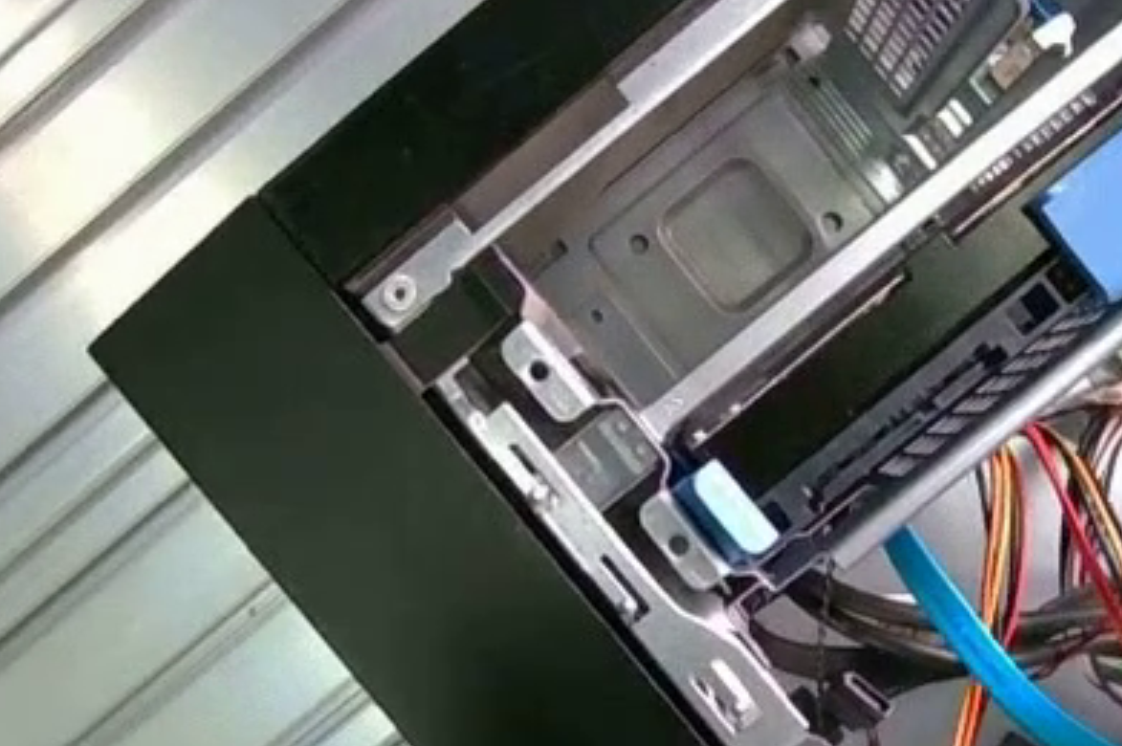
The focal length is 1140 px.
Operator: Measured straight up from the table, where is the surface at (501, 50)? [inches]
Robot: 6.8 inches
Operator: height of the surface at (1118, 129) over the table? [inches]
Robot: 6.1 inches
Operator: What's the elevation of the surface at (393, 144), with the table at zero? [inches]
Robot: 6.9 inches
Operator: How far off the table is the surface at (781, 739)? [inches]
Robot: 6.6 inches
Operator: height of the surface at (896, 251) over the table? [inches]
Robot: 5.9 inches
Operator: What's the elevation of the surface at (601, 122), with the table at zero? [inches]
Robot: 6.6 inches
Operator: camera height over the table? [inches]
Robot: 13.5 inches
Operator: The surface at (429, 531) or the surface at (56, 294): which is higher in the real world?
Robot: The surface at (429, 531)
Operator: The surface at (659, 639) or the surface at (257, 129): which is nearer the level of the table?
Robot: The surface at (257, 129)
